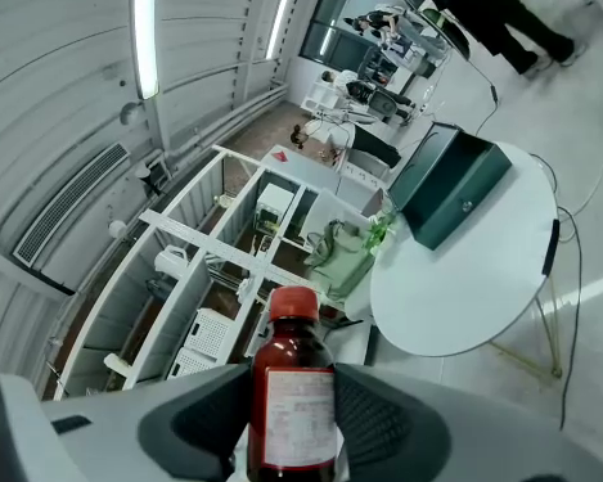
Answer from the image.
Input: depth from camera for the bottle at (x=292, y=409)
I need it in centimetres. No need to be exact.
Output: 7 cm.
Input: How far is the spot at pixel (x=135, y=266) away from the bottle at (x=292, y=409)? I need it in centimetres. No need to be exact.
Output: 154 cm.
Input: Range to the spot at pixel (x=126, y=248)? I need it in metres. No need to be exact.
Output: 1.58 m.
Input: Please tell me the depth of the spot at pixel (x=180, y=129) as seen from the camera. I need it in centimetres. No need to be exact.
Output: 220 cm.
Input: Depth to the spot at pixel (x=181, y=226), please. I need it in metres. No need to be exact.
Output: 1.22 m.
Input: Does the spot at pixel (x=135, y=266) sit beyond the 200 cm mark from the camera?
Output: No.
